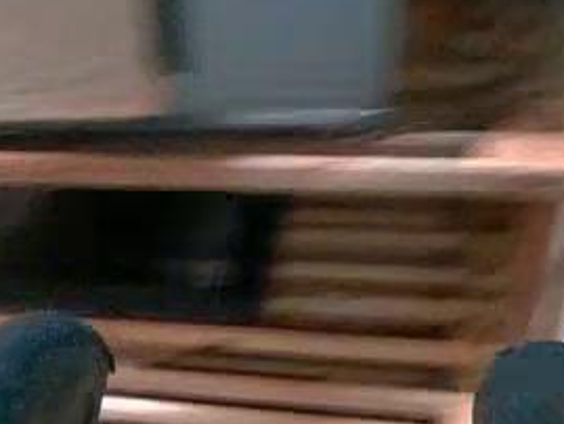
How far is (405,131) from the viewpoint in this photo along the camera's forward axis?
0.404 meters

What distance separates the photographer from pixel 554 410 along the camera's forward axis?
3.31 inches

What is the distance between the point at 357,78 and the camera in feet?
1.281

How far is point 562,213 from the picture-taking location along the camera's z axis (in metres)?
0.360

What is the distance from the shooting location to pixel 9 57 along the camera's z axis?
0.386 m

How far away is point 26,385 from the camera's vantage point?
76 millimetres

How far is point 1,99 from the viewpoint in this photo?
0.399 m

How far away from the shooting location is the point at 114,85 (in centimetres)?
39.0

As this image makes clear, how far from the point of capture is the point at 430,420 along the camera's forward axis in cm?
50.5
